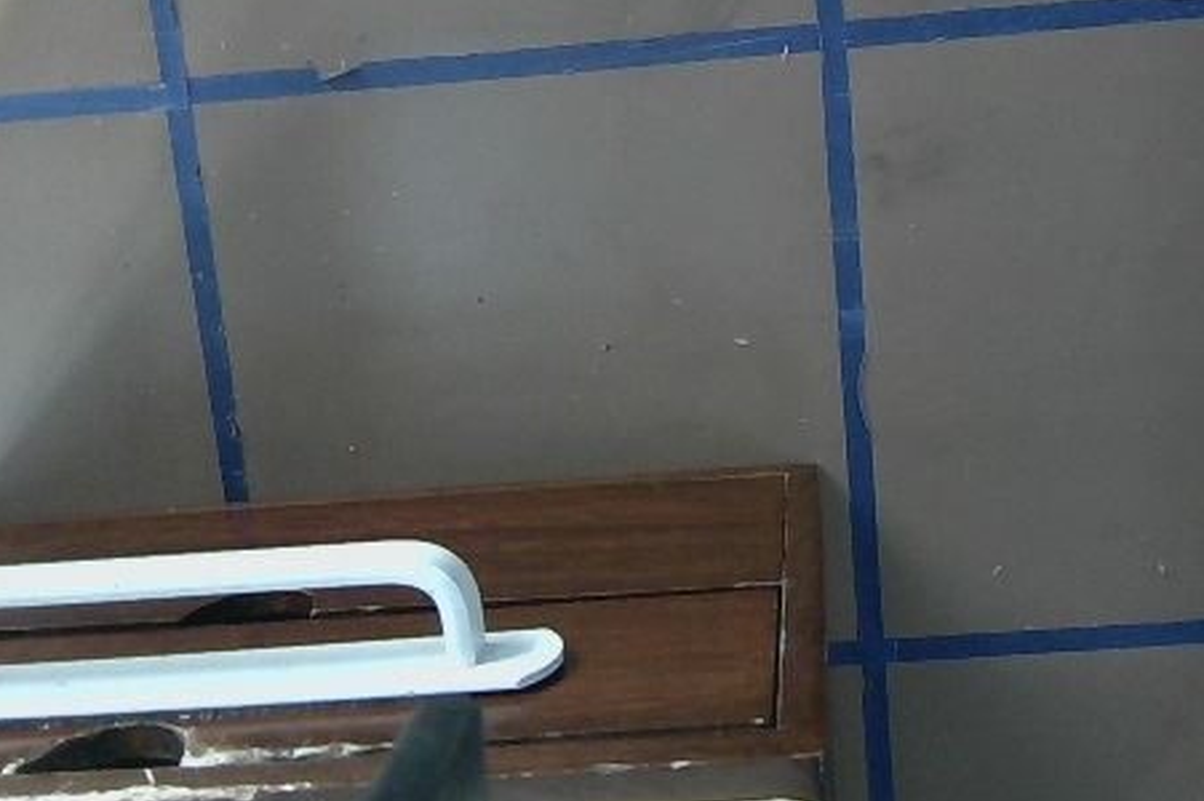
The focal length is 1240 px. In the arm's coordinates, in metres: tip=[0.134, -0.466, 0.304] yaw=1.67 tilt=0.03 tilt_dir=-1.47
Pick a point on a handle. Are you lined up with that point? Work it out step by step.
Handle: at (396, 562)
Going straight down, the gripper lands at: (827, 341)
Gap right in the image ~ -0.120 m
Gap up in the image ~ -0.038 m
Image right, in the arm's axes = (cos(yaw), sin(yaw)) = (cos(1.67), sin(1.67)) = (-0.099, 0.995)
Image up, in the arm's axes = (-sin(yaw), cos(yaw)) = (-0.995, -0.099)
Move = gap right * image right + gap up * image up = -0.120 * (-0.099, 0.995) + (-0.038) * (-0.995, -0.099) = (0.050, -0.116) m
New position = tip + move = (0.134, -0.466) + (0.050, -0.116) = (0.184, -0.582) m
Distance to move = sqrt(0.050**2 + (-0.116)**2) = 0.126 m
Lined up (within 0.02 m)? 0.126 >= 0.02, so no
